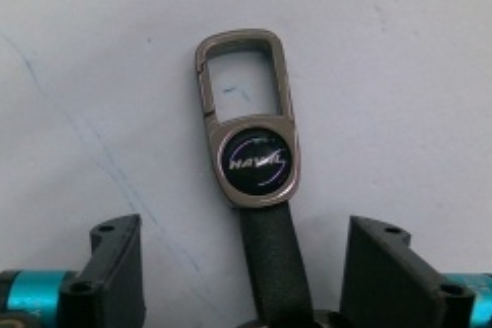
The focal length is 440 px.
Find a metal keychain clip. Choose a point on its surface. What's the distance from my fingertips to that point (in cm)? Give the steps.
Where the fingertips would meet: at (239, 257), depth ≈ 11.4 cm
Metal keychain clip: at (253, 141), depth ≈ 9.9 cm
Ahead = object depth - fingertip depth = 9.9 - 11.4 = -1.5 cm
Right of the fingertips ≈ 0.2 cm
Down from the fingertips ≈ -2.7 cm
Distance = sqrt(ahead^2 + right^2 + down^2) = sqrt((-1.5)^2 + 0.2^2 + (-2.7)^2) = 3.1 cm
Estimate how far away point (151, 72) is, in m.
0.109
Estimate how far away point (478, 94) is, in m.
0.109
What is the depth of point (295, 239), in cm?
9.9
